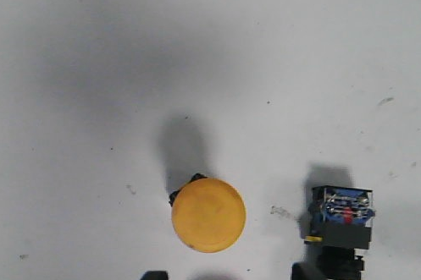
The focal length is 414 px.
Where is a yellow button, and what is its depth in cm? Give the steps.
Location: (208, 215)
Opposite edges: (184, 183), (232, 244)
Apparent size = sqrt((232 - 184)**2 + (244 - 183)**2) = 78 px
True size ~ 4.1 cm
Depth = focal length * true size / apparent size = 414 * 4.1 / 78 = 21.8 cm
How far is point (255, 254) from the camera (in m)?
0.294
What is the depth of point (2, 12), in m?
0.265
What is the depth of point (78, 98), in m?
0.272
